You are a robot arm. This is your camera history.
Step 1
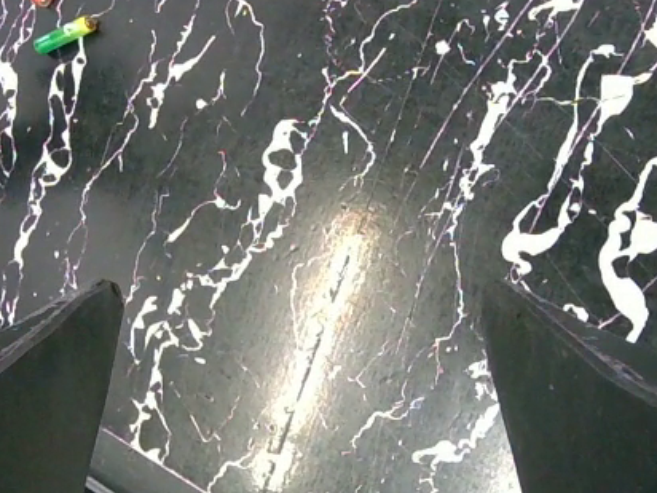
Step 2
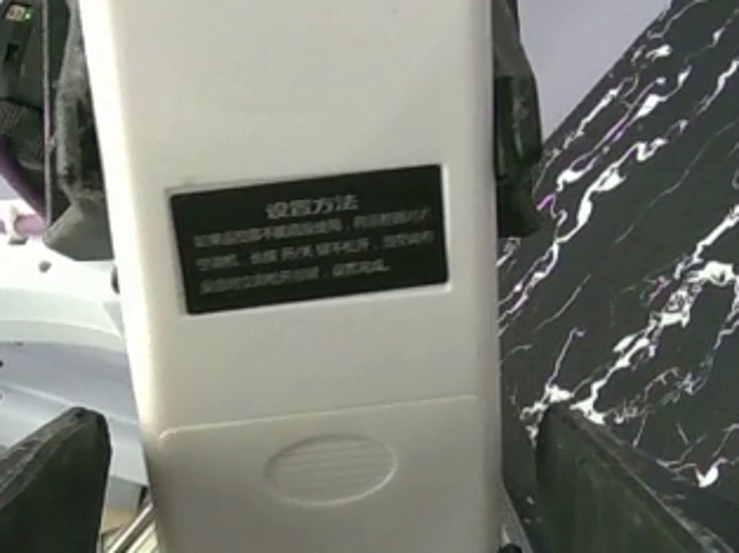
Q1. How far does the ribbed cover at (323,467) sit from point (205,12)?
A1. 6.5 centimetres

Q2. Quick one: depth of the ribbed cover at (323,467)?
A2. 13.5 centimetres

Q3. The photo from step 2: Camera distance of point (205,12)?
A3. 11.7 centimetres

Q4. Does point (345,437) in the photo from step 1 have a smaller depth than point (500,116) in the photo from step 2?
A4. No

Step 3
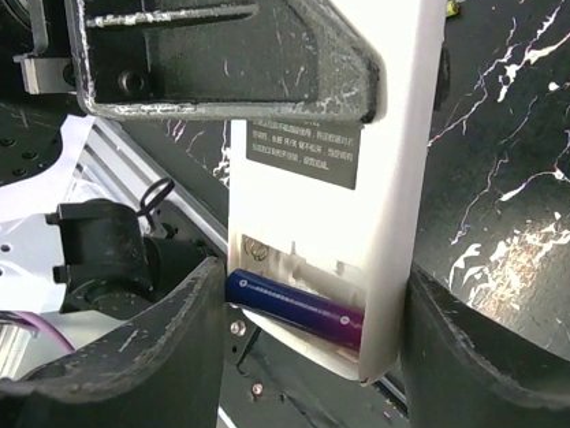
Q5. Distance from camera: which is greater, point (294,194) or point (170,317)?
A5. Point (294,194)

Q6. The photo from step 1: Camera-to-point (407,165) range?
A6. 30.2 centimetres

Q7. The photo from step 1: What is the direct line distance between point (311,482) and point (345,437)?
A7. 2.9 centimetres

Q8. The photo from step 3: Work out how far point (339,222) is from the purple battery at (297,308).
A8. 2.7 centimetres

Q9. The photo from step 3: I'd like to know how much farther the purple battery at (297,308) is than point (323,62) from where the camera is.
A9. 3.0 centimetres

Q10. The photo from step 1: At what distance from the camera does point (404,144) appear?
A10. 30.3 centimetres

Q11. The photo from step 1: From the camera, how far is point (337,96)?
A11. 31.6 centimetres

